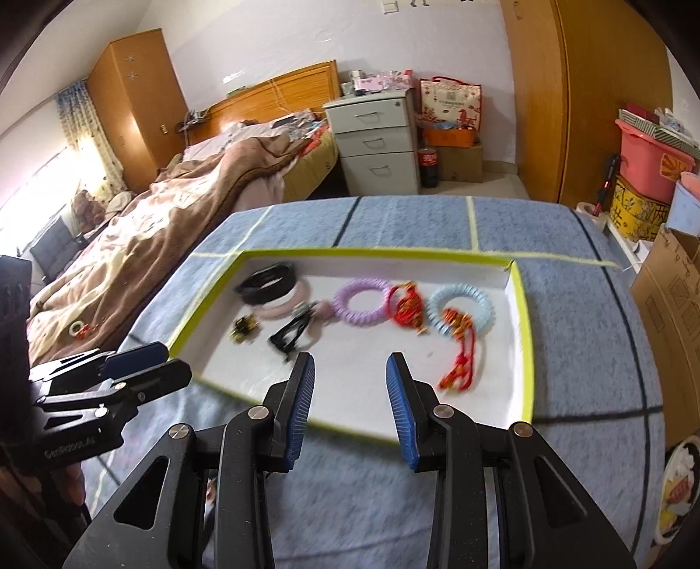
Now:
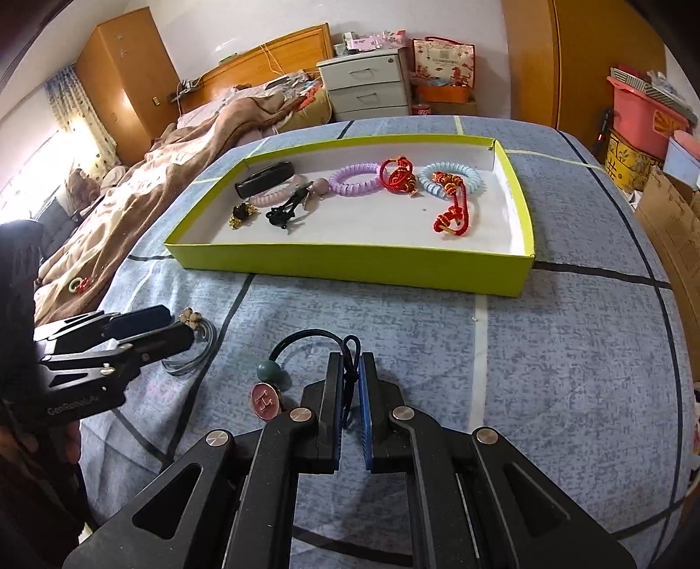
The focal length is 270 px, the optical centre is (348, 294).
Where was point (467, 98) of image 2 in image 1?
[473, 141]
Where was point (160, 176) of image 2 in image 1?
[163, 217]
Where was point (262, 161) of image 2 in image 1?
[264, 256]
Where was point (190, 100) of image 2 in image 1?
[197, 132]
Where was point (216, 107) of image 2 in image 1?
[222, 142]
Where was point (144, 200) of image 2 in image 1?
[145, 247]
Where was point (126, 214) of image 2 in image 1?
[127, 260]
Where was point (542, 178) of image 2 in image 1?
[554, 296]
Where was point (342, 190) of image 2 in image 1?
[347, 318]
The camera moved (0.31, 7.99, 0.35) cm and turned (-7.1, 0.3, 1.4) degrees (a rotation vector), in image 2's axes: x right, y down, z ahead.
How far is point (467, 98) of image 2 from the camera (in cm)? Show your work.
In image 1: (473, 141)
Lens distortion: too large to triangulate
Depth ≈ 108.2 cm
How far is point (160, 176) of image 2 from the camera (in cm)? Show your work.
In image 1: (163, 217)
Lens distortion: too large to triangulate
Depth ≈ 79.4 cm
